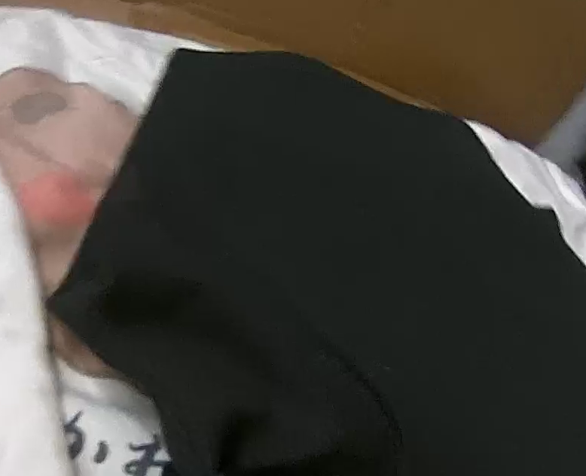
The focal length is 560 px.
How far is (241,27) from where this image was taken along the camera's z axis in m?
0.51

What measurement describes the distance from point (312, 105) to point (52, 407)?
220mm

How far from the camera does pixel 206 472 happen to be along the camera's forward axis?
0.14 metres

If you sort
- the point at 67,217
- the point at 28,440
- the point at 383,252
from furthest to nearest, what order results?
the point at 383,252
the point at 67,217
the point at 28,440

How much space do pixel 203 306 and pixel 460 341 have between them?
12.8 centimetres

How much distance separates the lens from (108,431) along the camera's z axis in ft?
0.58

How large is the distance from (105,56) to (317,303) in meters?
0.23

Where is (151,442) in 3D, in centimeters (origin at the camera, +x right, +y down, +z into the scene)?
(-4.9, 7.1, 18.1)

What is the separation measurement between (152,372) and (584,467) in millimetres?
223

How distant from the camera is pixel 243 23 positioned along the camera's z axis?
51.2 cm

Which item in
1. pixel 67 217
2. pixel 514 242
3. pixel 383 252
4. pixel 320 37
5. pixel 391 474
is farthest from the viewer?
pixel 320 37

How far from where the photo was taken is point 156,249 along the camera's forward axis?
20.5 cm

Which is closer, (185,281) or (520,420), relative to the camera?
(185,281)

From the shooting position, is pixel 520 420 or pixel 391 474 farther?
pixel 520 420

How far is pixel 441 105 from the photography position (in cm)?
58.5

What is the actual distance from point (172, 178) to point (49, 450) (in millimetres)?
132

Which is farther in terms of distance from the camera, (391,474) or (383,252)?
(383,252)

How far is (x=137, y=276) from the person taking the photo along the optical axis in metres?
0.19

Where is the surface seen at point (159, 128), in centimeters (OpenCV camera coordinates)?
(-6.5, -5.6, 26.9)

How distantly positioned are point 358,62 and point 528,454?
0.42m

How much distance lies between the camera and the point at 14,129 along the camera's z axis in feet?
0.85

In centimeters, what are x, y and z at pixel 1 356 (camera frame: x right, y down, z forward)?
(-10.2, 3.9, 17.2)

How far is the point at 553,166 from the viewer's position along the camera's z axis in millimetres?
565
